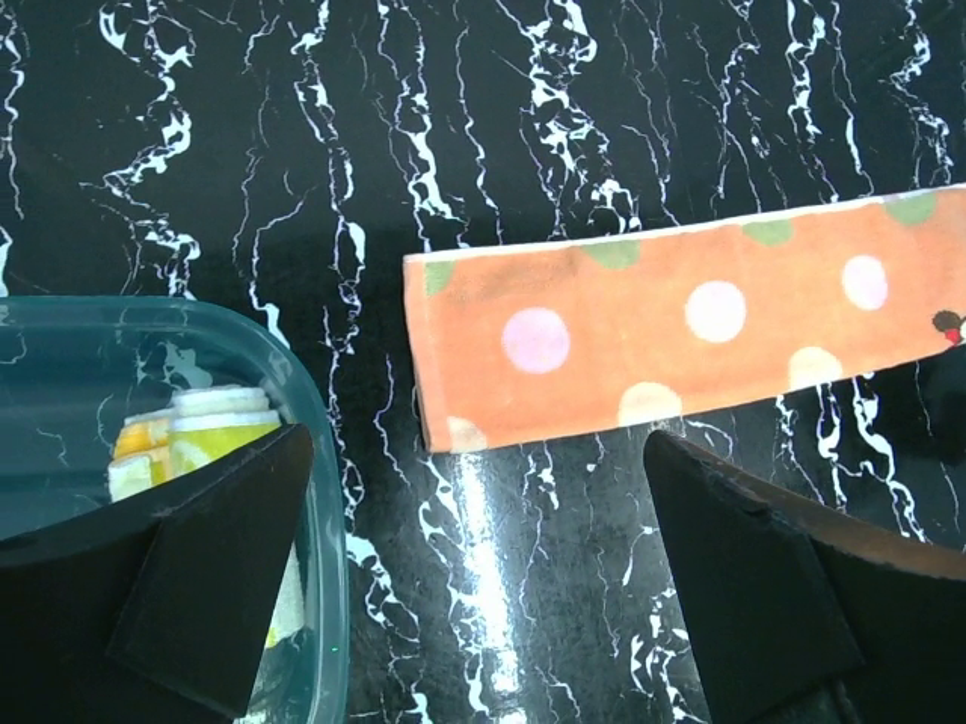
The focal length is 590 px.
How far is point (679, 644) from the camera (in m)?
0.39
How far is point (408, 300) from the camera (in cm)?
36.4
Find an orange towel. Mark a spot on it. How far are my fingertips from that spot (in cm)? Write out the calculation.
Where the fingertips would meet: pixel (477, 444), depth: about 14.9 cm
Orange towel: pixel (568, 338), depth: about 39.3 cm
Ahead = object depth - fingertip depth = 39.3 - 14.9 = 24.4 cm
Right of the fingertips: about 5.7 cm
Down from the fingertips: about -3.9 cm
Straight-line distance = sqrt(ahead^2 + right^2 + down^2) = sqrt(24.4^2 + 5.7^2 + (-3.9)^2) = 25.4 cm
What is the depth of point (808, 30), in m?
0.48
